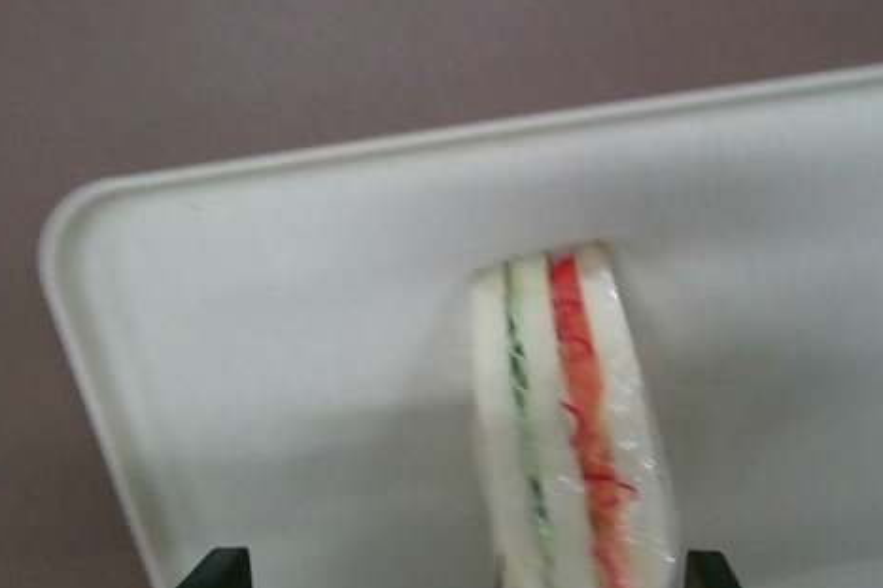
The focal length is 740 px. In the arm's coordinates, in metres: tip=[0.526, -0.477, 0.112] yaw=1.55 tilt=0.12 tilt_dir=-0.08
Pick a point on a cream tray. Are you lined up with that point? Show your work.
Cream tray: pixel (261, 294)
Where the gripper would land: (486, 459)
Error right in the picture ≈ -0.082 m
Error up in the picture ≈ 0.034 m
Picture right, in the arm's axes = (cos(yaw), sin(yaw)) = (cos(1.55), sin(1.55)) = (0.021, 1.000)
Picture up, in the arm's axes = (-sin(yaw), cos(yaw)) = (-1.000, 0.021)
Move = error right · picture right + error up · picture up = -0.082 · (0.021, 1.000) + 0.034 · (-1.000, 0.021) = (-0.036, -0.081) m
Target = tip + move = (0.526, -0.477) + (-0.036, -0.081) = (0.490, -0.558) m
Distance to move = √((-0.036)² + (-0.081)²) = 0.089 m
Lined up (within 0.02 m)? 0.089 ≥ 0.02, so no
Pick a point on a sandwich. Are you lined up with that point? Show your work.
Sandwich: pixel (571, 505)
Where the gripper would land: (486, 459)
Error right in the picture ≈ 0.023 m
Error up in the picture ≈ -0.010 m
Picture right, in the arm's axes = (cos(yaw), sin(yaw)) = (cos(1.55), sin(1.55)) = (0.021, 1.000)
Picture up, in the arm's axes = (-sin(yaw), cos(yaw)) = (-1.000, 0.021)
Move = error right · picture right + error up · picture up = 0.023 · (0.021, 1.000) + (-0.010) · (-1.000, 0.021) = (0.010, 0.023) m
Target = tip + move = (0.526, -0.477) + (0.010, 0.023) = (0.536, -0.454) m
Distance to move = √(0.010² + 0.023²) = 0.025 m
Lined up (within 0.02 m)? 0.025 ≥ 0.02, so no
